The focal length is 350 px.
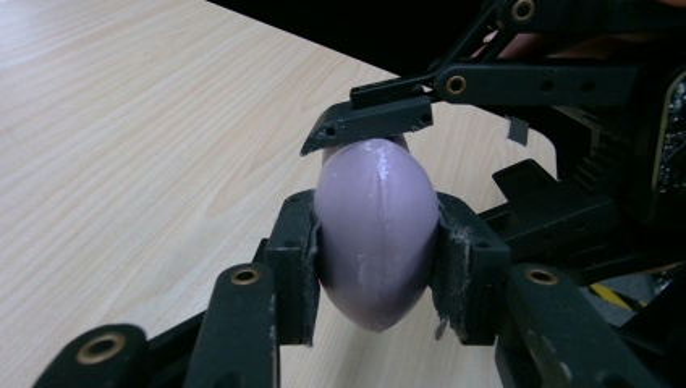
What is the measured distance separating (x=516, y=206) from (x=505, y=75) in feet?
0.184

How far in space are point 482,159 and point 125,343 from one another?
36.2 centimetres

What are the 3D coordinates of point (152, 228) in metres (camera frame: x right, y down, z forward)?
(-0.126, 0.023, 0.232)

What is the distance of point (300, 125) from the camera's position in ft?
1.109

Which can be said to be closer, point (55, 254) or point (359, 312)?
point (359, 312)

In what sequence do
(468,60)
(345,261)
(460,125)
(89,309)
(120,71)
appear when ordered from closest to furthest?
(345,261) → (468,60) → (89,309) → (120,71) → (460,125)

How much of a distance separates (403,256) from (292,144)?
0.251 meters

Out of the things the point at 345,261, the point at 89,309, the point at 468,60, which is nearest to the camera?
the point at 345,261

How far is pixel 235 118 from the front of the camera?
12.74 inches

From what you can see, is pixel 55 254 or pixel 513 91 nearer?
pixel 513 91

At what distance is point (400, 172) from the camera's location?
8.2 centimetres

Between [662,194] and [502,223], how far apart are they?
1.85 inches

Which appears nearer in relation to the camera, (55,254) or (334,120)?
(334,120)

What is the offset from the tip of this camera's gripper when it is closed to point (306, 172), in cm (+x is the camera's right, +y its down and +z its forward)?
(-4.0, -2.6, 18.4)

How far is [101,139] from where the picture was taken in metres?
0.273

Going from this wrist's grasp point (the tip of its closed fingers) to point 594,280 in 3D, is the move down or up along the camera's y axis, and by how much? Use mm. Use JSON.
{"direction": "down", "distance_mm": 23}

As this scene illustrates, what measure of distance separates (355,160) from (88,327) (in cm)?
19.0

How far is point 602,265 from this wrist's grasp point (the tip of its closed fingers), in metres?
0.084

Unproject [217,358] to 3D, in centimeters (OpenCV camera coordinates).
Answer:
(-1.8, 2.4, 5.0)

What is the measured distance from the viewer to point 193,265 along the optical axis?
22.2cm

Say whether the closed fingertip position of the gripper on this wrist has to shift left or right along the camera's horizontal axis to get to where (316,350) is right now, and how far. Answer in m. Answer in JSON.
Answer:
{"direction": "left", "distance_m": 0.025}

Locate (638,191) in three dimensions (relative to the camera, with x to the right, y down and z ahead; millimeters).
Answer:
(93, -1, 110)

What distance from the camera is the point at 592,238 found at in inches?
4.88

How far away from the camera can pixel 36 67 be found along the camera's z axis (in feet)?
1.023

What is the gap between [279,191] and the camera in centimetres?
27.8

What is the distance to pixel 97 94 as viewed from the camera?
0.305 metres

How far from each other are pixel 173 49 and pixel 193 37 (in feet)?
0.112
